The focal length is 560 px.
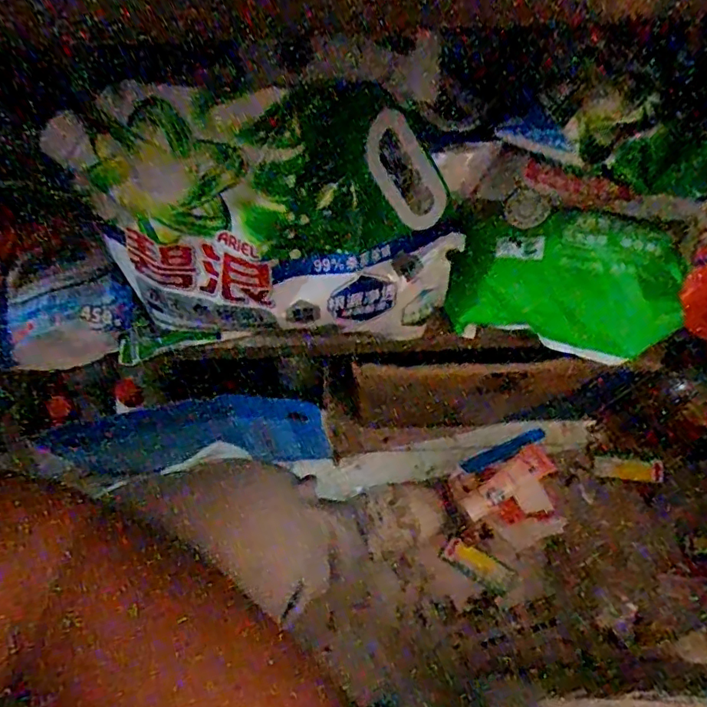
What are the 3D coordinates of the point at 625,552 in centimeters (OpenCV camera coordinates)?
(34.5, 25.3, 71.0)

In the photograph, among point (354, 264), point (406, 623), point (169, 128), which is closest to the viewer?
point (169, 128)

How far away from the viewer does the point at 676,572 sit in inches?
27.08

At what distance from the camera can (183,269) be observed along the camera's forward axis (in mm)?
435

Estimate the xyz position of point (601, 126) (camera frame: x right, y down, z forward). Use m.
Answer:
(0.213, -0.195, 0.480)

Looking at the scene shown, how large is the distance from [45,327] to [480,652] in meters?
0.632

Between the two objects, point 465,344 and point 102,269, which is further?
point 465,344

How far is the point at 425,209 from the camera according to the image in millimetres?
463

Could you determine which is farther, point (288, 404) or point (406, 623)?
point (406, 623)

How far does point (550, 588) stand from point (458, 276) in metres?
0.459

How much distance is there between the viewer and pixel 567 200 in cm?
48.3

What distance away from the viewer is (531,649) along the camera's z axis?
27.83 inches

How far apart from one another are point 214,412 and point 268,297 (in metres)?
0.224

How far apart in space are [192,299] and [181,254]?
0.036 meters

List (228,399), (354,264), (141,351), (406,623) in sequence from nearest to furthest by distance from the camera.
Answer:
(354,264), (141,351), (228,399), (406,623)

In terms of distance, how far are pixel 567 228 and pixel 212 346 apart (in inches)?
13.24

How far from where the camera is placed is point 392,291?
0.445 meters

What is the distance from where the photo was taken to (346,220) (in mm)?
410

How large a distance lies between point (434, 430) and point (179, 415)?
13.80 inches

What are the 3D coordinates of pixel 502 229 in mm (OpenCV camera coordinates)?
(130, -108, 488)

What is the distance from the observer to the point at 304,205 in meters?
0.389

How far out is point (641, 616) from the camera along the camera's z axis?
2.249 ft

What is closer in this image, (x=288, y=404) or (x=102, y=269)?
(x=102, y=269)
